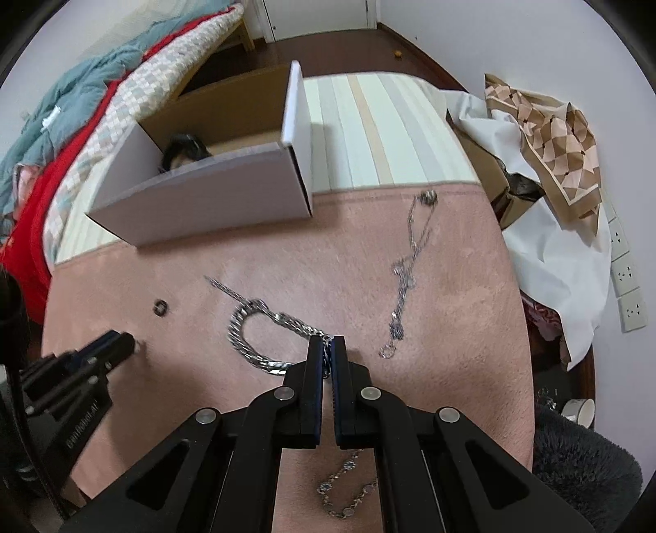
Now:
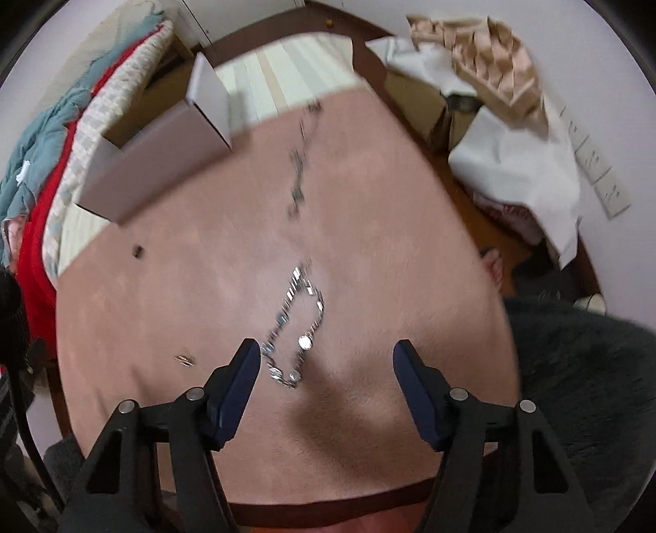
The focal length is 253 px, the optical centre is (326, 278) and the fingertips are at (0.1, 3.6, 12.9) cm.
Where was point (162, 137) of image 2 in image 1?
[228, 177]
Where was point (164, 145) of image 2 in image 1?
[228, 188]
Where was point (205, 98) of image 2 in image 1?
[301, 138]
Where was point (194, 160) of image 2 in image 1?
[259, 215]
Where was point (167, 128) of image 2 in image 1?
[240, 168]
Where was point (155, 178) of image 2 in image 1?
[200, 220]
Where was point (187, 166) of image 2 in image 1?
[248, 220]
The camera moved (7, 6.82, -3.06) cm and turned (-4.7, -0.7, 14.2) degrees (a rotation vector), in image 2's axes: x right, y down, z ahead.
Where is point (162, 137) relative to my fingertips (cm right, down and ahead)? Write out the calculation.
In image 1: (228, 177)
Lens distortion: too large to triangulate
Depth by eye ≈ 15.7 cm
Right of the camera ≈ -14.0 cm
Down from the camera ≈ -12.0 cm
Offset = (right, down, depth) − fingertips = (-14.0, -12.0, 15.7) − (0.1, 3.6, 12.9) = (-14.1, -15.6, 2.8) cm
Between the fingers? no
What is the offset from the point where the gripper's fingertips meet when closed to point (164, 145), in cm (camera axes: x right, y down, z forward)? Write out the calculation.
In image 1: (228, 188)
Lens distortion: too large to triangulate
Depth by eye ≈ 16.6 cm
Right of the camera ≈ -14.2 cm
Down from the camera ≈ -11.7 cm
Offset = (right, down, depth) − fingertips = (-14.2, -11.7, 16.6) − (0.1, 3.6, 12.9) = (-14.3, -15.3, 3.7) cm
Between the fingers? no
